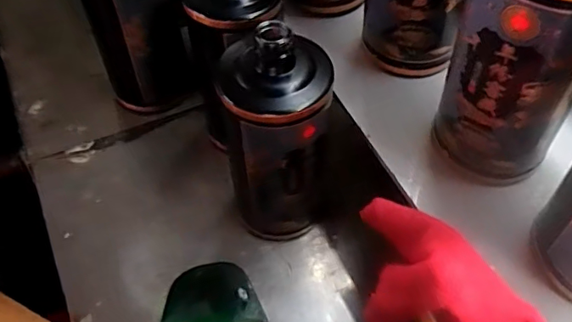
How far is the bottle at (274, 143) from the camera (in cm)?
40.3
